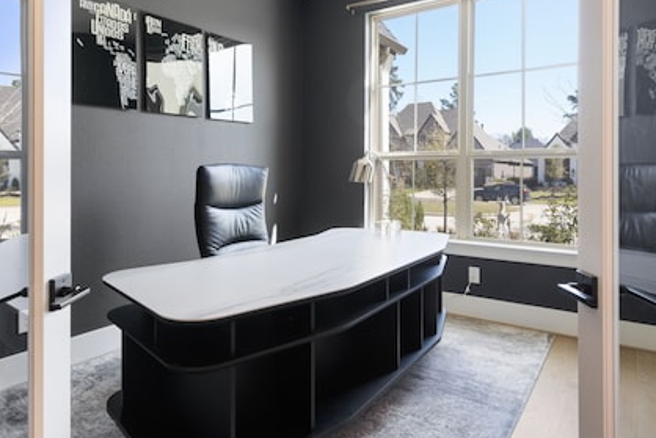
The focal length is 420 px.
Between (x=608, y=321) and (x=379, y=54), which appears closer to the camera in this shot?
(x=608, y=321)

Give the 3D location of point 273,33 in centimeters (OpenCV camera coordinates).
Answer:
(-52, -177, 383)

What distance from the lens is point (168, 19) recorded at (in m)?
2.86

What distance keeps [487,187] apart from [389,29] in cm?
170

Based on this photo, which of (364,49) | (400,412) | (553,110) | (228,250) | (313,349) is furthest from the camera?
(364,49)

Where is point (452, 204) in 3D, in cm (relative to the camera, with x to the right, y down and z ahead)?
(105, -14, 361)

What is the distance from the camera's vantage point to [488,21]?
10.8ft

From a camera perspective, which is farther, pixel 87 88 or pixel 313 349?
pixel 87 88

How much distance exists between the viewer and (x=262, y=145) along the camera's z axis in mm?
3836

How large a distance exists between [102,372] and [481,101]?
10.7ft

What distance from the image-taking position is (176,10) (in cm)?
292

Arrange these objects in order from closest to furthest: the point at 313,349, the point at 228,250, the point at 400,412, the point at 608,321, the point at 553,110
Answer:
the point at 608,321 → the point at 313,349 → the point at 400,412 → the point at 228,250 → the point at 553,110

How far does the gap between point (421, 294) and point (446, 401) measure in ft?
1.81

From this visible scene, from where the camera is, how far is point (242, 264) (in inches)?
77.2

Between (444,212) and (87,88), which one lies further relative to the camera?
(444,212)

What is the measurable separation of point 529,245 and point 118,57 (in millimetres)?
3209

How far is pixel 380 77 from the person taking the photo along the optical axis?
3.89 meters

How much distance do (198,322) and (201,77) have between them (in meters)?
2.45

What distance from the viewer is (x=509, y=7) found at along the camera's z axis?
3.22 meters

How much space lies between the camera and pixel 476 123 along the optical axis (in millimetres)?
3433

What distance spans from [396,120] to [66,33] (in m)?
3.16

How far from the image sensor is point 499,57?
3285mm

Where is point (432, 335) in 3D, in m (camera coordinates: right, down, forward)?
(0.64, 0.70, 2.70)
